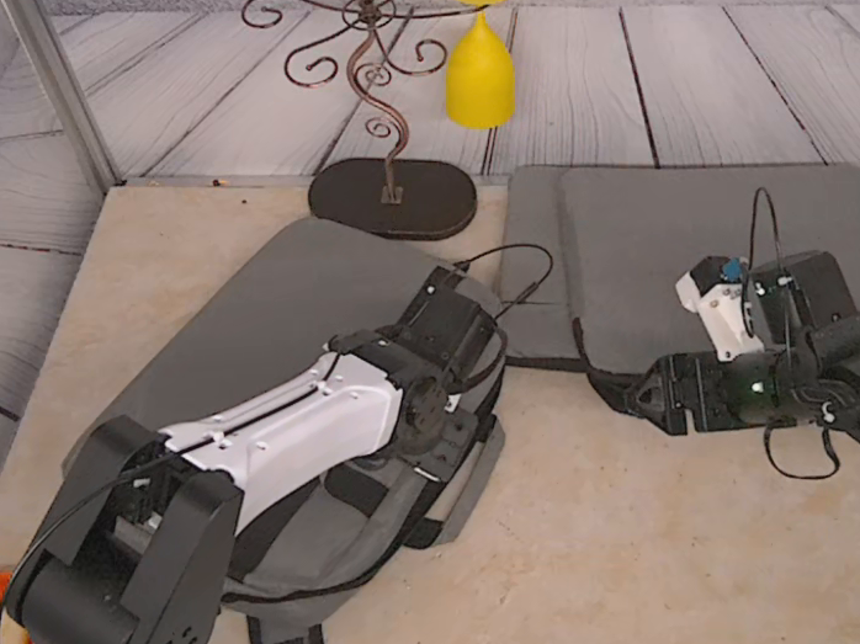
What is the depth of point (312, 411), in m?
0.586
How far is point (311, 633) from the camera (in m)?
0.852
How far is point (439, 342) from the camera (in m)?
0.745
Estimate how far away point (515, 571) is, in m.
0.898
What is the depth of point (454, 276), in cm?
104.1
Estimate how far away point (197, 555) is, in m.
0.465
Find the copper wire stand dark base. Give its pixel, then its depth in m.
(388, 197), 1.191 m
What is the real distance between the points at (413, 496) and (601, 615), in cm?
20.9
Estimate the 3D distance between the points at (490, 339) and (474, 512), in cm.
24.6
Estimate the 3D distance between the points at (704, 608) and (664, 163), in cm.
59.8
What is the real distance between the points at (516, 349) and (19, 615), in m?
0.615
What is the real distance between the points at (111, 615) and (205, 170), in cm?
87.6
